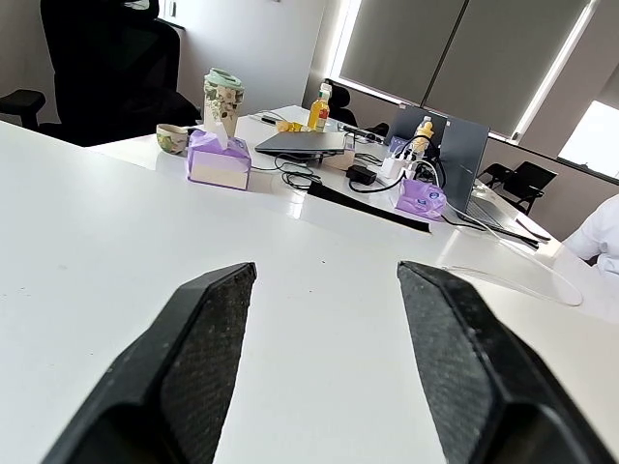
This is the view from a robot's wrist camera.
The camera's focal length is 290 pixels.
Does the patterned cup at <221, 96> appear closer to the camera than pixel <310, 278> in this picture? Nope
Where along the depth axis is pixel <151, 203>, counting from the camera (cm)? Along the camera's viewing axis, pixel <151, 203> is 39.5 cm out.
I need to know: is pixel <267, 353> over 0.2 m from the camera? Yep
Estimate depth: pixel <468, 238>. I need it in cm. Relative to the camera, pixel <468, 238> sits at a depth of 69.2 cm.
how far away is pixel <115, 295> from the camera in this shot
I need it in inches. The z-distance from the camera to pixel <115, 295> is 10.1 in.
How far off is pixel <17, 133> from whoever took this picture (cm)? The range from the camera to pixel <17, 133> is 44.1 cm.
